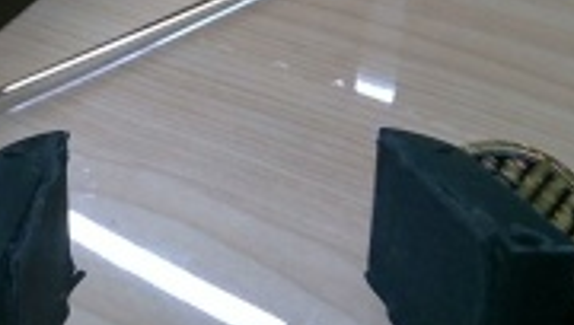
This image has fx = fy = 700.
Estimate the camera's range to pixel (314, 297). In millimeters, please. 173 mm.
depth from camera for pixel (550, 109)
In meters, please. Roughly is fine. 0.21 m.
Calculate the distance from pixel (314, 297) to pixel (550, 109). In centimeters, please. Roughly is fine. 9 cm.
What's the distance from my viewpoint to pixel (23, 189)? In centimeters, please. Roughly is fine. 8 cm.
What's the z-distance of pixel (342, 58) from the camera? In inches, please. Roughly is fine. 9 in.
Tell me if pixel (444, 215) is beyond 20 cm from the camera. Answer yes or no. No.
